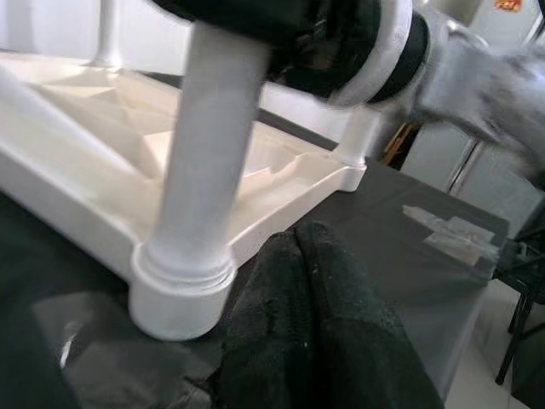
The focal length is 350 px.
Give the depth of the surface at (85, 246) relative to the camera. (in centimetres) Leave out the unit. 20.2
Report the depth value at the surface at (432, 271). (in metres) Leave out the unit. 0.348
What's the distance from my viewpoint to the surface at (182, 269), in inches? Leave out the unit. 6.2
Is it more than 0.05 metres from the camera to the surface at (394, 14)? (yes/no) yes
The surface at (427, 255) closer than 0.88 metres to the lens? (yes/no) yes
